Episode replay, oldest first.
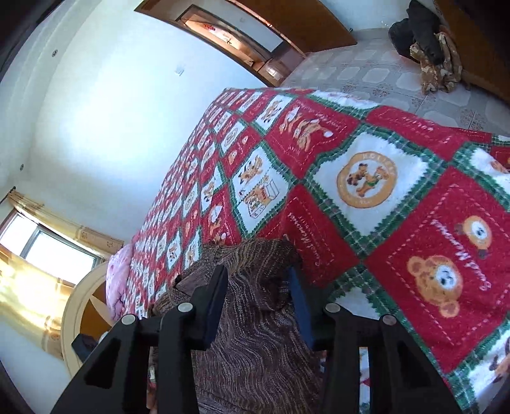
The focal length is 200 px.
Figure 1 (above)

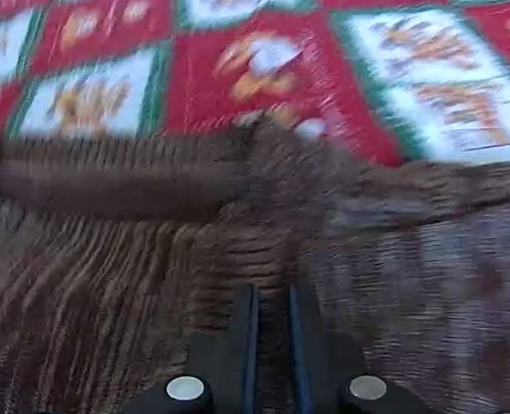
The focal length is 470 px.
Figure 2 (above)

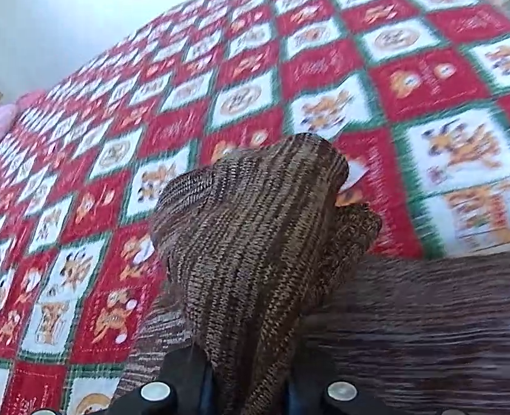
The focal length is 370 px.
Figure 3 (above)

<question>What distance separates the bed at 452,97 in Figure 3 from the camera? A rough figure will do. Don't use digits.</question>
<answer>Twenty-seven centimetres</answer>
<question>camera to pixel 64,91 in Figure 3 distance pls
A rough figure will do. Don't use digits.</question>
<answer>One hundred fourteen centimetres</answer>
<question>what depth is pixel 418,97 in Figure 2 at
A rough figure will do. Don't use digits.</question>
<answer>Twenty centimetres</answer>
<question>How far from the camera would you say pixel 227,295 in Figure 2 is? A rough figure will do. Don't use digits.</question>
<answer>Thirteen centimetres</answer>
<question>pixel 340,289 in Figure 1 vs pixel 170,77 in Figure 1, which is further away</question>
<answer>Pixel 170,77 in Figure 1</answer>
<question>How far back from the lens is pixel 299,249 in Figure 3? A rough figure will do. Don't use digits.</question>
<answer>Ten centimetres</answer>
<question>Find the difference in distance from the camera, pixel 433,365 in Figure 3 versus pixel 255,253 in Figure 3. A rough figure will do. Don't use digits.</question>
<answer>Four centimetres</answer>
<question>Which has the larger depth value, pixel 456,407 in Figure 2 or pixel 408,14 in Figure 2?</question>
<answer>Pixel 408,14 in Figure 2</answer>
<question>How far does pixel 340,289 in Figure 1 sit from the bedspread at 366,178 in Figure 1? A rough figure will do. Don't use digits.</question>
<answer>Eight centimetres</answer>
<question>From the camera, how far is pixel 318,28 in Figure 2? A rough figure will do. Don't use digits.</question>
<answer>Twenty-four centimetres</answer>
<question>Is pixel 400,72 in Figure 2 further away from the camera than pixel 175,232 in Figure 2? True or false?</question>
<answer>True</answer>
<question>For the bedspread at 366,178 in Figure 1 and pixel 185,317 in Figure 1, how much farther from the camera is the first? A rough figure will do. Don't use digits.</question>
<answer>Six centimetres</answer>
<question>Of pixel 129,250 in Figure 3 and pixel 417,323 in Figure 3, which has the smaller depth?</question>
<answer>Pixel 417,323 in Figure 3</answer>
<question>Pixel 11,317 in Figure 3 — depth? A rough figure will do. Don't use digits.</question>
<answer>Thirty-six centimetres</answer>
